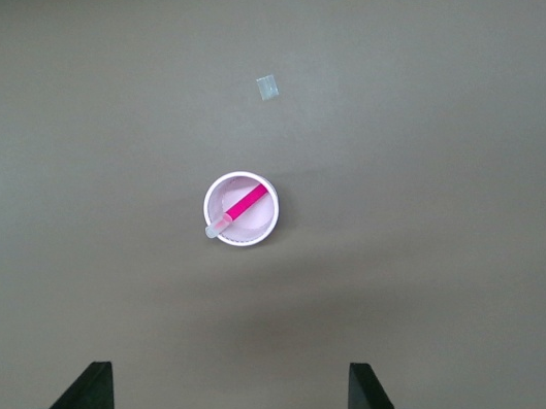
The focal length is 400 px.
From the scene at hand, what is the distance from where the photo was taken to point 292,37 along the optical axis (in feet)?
1.757

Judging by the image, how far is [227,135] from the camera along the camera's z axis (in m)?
0.554

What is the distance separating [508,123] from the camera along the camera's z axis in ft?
1.780

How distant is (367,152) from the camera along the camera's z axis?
1.808 feet

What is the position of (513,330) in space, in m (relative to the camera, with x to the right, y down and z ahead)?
(0.343, 0.180, 0.573)

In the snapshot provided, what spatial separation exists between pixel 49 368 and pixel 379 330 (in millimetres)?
515

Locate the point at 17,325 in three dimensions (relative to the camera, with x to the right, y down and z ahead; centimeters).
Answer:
(-40.0, 18.8, 59.8)

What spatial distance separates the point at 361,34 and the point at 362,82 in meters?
0.061

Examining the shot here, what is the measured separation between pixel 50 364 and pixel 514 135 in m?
0.758

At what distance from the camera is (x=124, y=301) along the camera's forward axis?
1.928 ft

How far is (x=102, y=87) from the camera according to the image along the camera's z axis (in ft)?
1.806

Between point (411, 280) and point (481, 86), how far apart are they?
0.276 meters

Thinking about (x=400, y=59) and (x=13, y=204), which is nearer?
(x=400, y=59)

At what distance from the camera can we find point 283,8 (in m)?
0.531

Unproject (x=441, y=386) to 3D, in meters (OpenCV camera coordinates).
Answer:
(0.249, 0.271, 0.587)

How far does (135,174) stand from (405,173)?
1.231ft

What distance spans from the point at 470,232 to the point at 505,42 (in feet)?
0.819

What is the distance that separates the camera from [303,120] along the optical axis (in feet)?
1.798

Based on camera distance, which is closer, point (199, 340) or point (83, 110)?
point (83, 110)

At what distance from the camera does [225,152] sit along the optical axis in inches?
21.94
